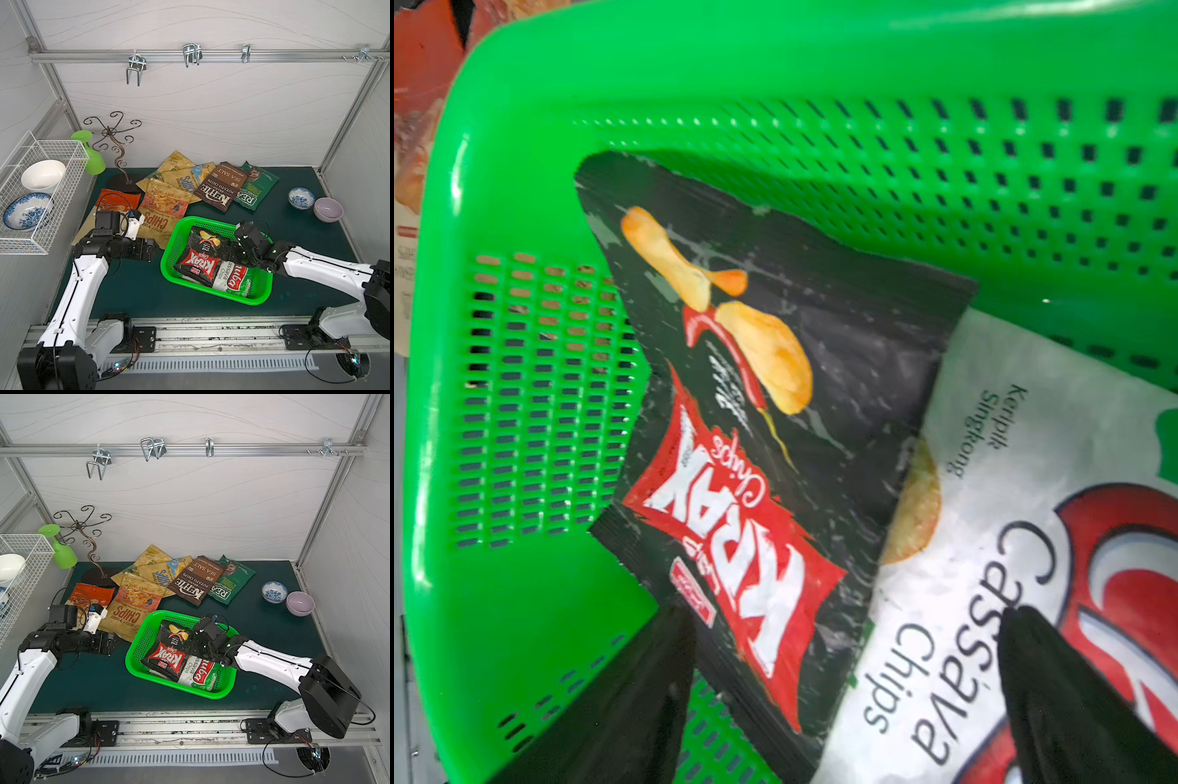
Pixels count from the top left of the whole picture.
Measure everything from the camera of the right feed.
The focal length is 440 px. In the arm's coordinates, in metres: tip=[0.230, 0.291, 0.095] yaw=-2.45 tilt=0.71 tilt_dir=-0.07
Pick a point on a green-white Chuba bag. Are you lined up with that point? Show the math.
Green-white Chuba bag: at (1046, 543)
Where the gripper would land if lowered vertically: (933, 548)
Error right in the picture ≈ 0.033 m
Error up in the picture ≈ 0.008 m
Picture right, in the arm's axes = (cos(yaw), sin(yaw)) = (cos(-2.45), sin(-2.45)) = (-0.770, -0.638)
Picture up, in the arm's axes = (-sin(yaw), cos(yaw)) = (0.638, -0.770)
Move = error right · picture right + error up · picture up = 0.033 · (-0.770, -0.638) + 0.008 · (0.638, -0.770) = (-0.020, -0.027) m
New position = tip + move = (0.230, 0.291) + (-0.020, -0.027) = (0.210, 0.264) m
Length of the move = √((-0.020)² + (-0.027)²) = 0.034 m
Lined up (within 0.02 m)? 0.034 ≥ 0.02, so no
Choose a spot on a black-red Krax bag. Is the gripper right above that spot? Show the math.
Black-red Krax bag: at (773, 441)
Where the gripper would land if lowered vertically: (933, 548)
Error right in the picture ≈ -0.042 m
Error up in the picture ≈ 0.034 m
Picture right, in the arm's axes = (cos(yaw), sin(yaw)) = (cos(-2.45), sin(-2.45)) = (-0.770, -0.638)
Picture up, in the arm's axes = (-sin(yaw), cos(yaw)) = (0.638, -0.770)
Move = error right · picture right + error up · picture up = -0.042 · (-0.770, -0.638) + 0.034 · (0.638, -0.770) = (0.054, 0.001) m
New position = tip + move = (0.230, 0.291) + (0.054, 0.001) = (0.284, 0.292) m
Length of the move = √(0.054² + 0.001²) = 0.054 m
Lined up (within 0.02 m)? 0.054 ≥ 0.02, so no
